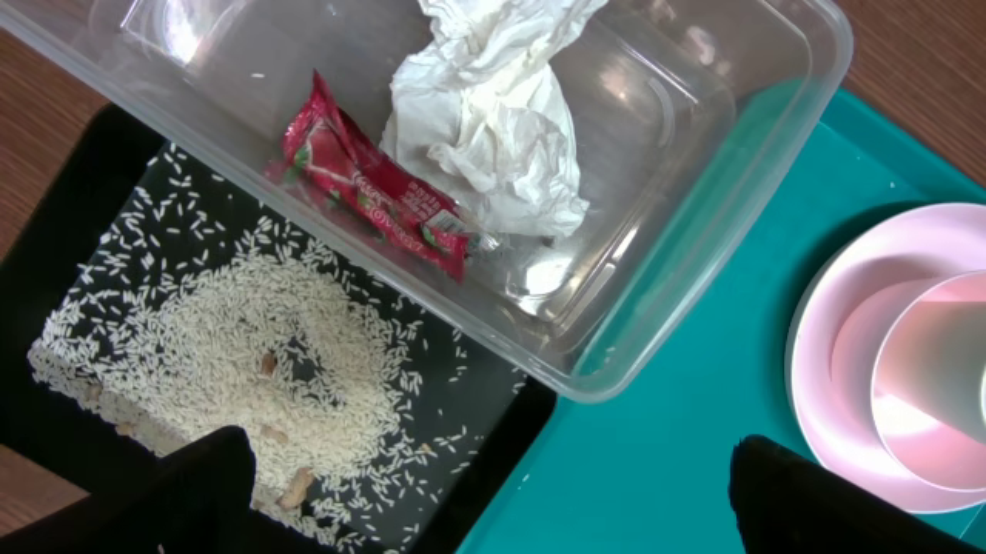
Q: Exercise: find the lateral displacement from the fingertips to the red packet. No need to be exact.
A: 63 mm to the left
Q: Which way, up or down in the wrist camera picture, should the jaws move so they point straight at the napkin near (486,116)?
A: up
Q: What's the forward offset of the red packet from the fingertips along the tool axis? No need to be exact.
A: approximately 178 mm
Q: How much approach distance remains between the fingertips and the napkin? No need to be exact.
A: approximately 193 mm
